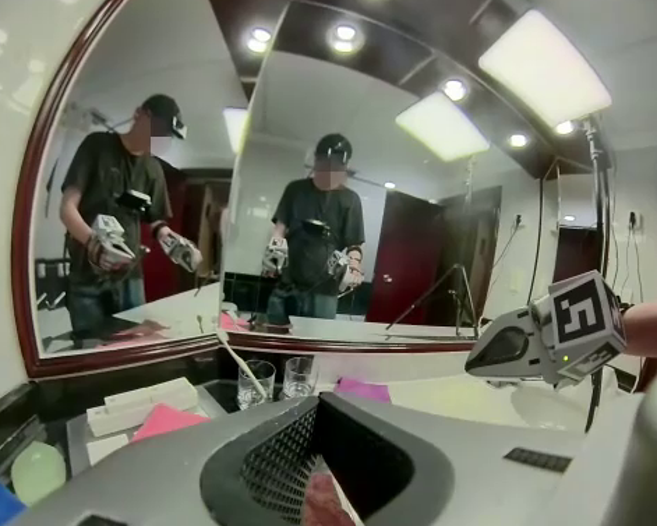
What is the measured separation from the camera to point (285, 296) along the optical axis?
3.697ft

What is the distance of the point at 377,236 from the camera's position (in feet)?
6.821

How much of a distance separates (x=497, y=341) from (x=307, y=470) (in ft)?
0.938

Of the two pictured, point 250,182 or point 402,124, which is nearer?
point 402,124

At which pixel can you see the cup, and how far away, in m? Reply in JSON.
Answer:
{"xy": [247, 385], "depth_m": 0.351}

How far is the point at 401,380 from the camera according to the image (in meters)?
0.573

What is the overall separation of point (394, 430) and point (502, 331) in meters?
0.270

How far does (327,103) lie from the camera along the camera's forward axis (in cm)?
129.0

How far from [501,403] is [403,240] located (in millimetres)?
1764

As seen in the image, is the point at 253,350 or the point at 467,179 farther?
the point at 467,179

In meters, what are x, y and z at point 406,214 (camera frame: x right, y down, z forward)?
(0.793, -0.506, 2.092)

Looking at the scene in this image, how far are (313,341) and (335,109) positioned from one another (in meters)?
1.529

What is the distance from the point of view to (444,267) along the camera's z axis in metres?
2.117

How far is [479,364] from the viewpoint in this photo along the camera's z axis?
230 mm

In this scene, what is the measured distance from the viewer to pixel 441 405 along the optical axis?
46.3 cm

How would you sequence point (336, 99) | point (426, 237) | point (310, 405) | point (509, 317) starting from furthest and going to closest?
point (426, 237)
point (336, 99)
point (509, 317)
point (310, 405)

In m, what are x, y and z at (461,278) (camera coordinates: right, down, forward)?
(0.661, 0.064, 0.961)

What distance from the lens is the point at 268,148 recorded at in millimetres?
1786
